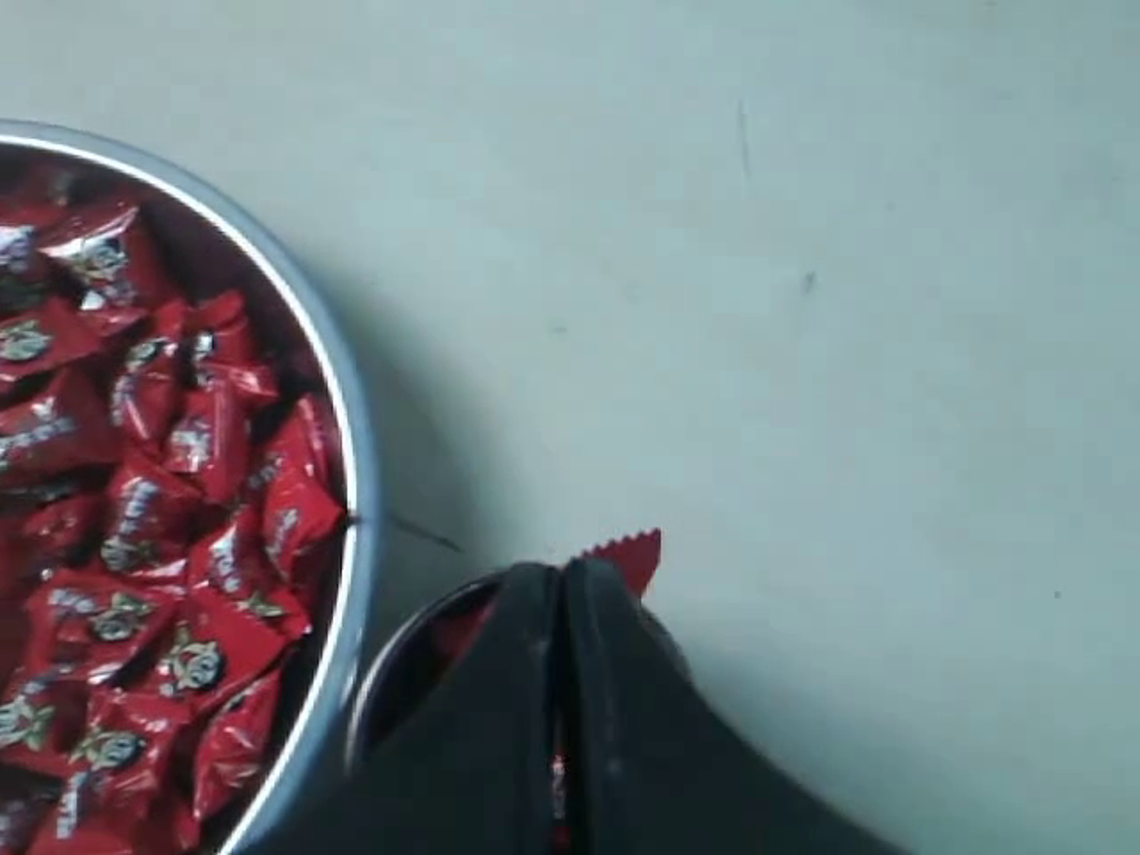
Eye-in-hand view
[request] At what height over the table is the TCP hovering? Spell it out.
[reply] Thirteen centimetres
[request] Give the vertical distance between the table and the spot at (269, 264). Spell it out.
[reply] Four centimetres
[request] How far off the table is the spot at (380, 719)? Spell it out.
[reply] Eight centimetres
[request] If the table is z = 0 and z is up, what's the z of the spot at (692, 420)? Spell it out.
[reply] Zero centimetres
